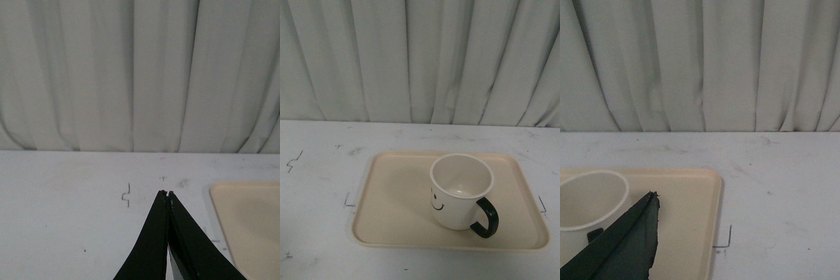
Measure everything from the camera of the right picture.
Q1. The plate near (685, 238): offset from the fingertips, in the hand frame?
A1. 3.5 inches to the left, 10.2 inches down and 7.8 inches forward

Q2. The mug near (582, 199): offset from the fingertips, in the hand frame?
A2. 8.6 inches to the left, 8.2 inches down and 8.4 inches forward

